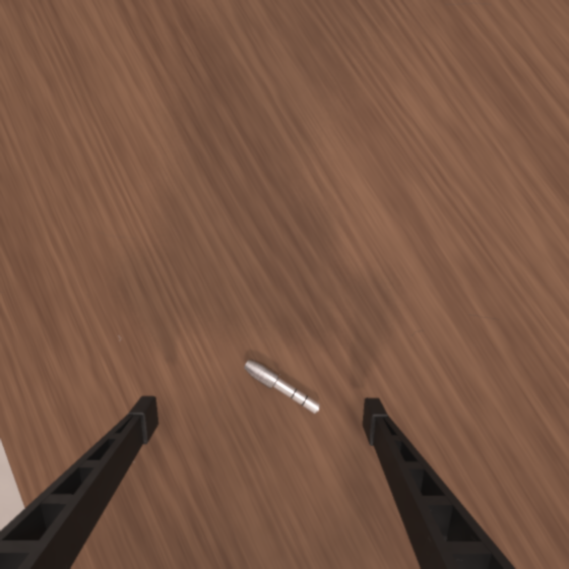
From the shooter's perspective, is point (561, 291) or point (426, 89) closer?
point (561, 291)

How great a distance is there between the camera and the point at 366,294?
0.602 ft

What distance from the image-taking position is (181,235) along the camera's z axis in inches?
7.95

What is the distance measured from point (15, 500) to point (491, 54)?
5.872 ft

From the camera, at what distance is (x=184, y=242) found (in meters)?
0.201

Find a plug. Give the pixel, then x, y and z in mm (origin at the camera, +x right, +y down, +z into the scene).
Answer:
[278,384], at (-3, 59, 175)

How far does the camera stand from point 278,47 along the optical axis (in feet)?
0.685

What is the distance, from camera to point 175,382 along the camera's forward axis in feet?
0.628

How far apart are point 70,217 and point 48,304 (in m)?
0.063

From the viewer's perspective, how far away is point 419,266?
18.2 centimetres

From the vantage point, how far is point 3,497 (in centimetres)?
114.1

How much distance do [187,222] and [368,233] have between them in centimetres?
12.1

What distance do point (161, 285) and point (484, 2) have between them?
285mm

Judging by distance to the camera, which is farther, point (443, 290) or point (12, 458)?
point (12, 458)

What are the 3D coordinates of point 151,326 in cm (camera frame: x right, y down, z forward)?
(-8.9, 2.8, 19.7)

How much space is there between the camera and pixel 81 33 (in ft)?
0.754

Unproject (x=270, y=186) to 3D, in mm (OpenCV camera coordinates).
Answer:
(-9, -66, 198)
